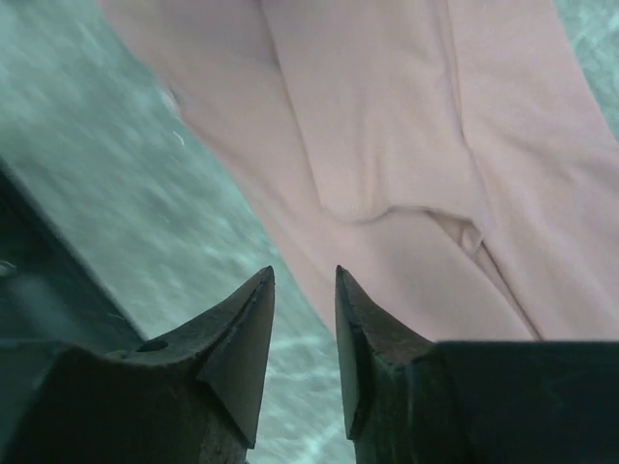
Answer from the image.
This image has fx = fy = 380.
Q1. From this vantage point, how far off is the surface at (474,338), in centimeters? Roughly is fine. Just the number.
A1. 25

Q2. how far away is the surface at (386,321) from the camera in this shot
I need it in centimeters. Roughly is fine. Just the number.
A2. 9

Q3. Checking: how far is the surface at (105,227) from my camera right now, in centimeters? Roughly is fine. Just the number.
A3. 29

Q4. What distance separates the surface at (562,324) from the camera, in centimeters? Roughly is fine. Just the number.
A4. 25

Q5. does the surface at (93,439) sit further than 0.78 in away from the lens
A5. yes

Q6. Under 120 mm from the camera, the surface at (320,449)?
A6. no

